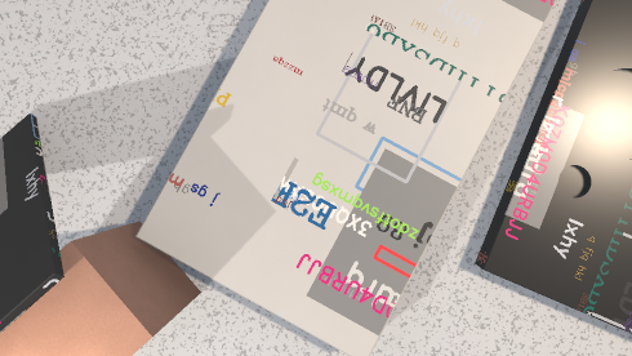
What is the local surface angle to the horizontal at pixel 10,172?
39°
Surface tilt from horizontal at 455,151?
0°
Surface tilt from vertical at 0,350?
90°
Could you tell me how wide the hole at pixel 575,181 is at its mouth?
0.7 in
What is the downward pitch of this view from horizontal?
86°
